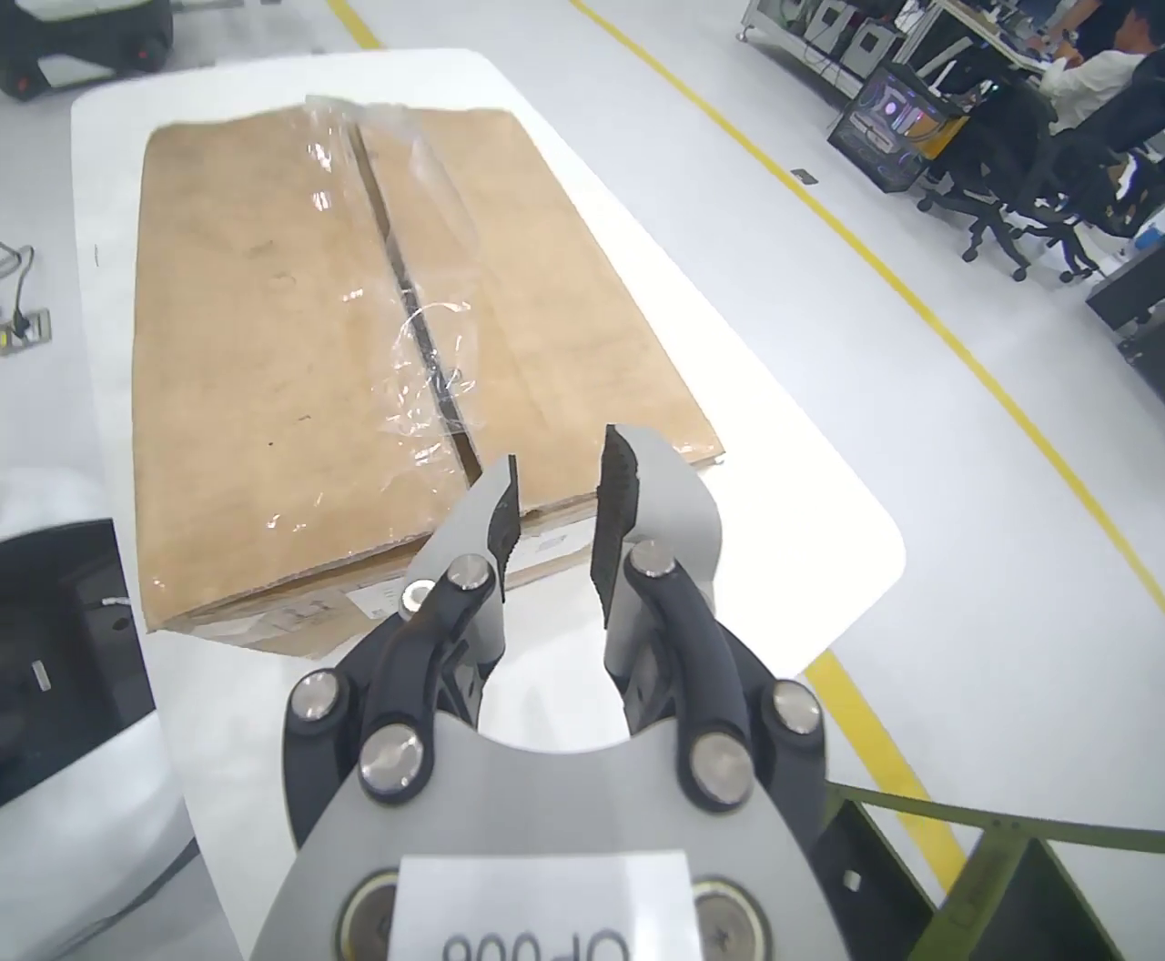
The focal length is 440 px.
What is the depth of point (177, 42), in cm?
148.5
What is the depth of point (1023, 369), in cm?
168.3
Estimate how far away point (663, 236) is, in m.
1.549
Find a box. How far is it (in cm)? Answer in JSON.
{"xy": [301, 449], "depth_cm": 18.0}
